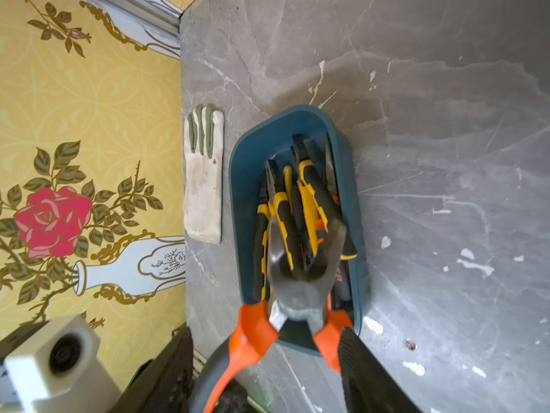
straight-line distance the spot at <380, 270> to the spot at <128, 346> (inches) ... 22.3
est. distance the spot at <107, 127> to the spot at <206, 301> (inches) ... 16.1
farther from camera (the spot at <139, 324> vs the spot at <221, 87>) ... spot at <139, 324>
